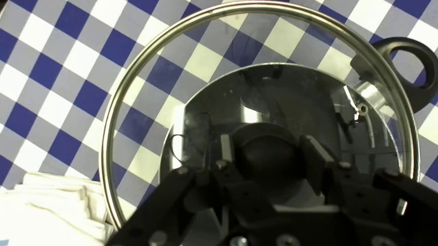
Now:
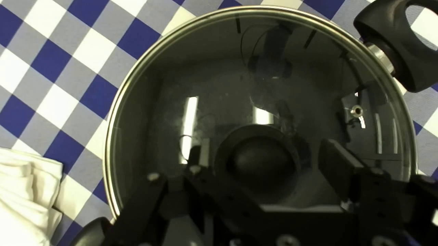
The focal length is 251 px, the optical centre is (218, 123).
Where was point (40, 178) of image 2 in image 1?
[92, 198]
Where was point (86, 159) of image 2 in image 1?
[129, 179]
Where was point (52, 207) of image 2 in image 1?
[105, 221]
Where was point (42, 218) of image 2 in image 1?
[101, 232]
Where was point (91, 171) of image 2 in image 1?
[134, 189]
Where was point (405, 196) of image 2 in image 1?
on the gripper
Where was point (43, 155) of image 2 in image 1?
[92, 178]
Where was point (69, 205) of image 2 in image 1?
hidden
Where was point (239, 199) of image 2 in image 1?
on the gripper
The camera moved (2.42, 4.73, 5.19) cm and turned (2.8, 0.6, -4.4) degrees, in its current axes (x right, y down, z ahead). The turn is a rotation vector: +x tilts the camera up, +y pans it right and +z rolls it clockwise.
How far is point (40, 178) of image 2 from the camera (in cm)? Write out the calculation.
Match in image 1: (92, 198)
Lens distortion: small
With the camera's turn undone = (92, 198) rotated by (-2.8, -0.6, 4.4) degrees = (81, 202)
Disparity in x = 81 - 40 = 41 px
Pixels from centre = 81 - 218 = -137 px
Depth = (focal length * move right - pixels from centre * move ahead) / disparity = (251 * 2.42 - (-137) * 5.19) / 41 = (607.42 - (-711.03)) / 41 = 1318.45 / 41 = 32.2 cm
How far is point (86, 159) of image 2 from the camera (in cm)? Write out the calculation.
Match in image 1: (129, 179)
Lens distortion: small
With the camera's turn undone = (129, 179) rotated by (-2.8, -0.6, 4.4) degrees = (120, 185)
Disparity in x = 120 - 86 = 34 px
Pixels from centre = 120 - 218 = -98 px
Depth = (focal length * move right - pixels from centre * move ahead) / disparity = (251 * 2.42 - (-98) * 5.19) / 34 = (607.42 - (-508.62)) / 34 = 1116.04 / 34 = 32.8 cm
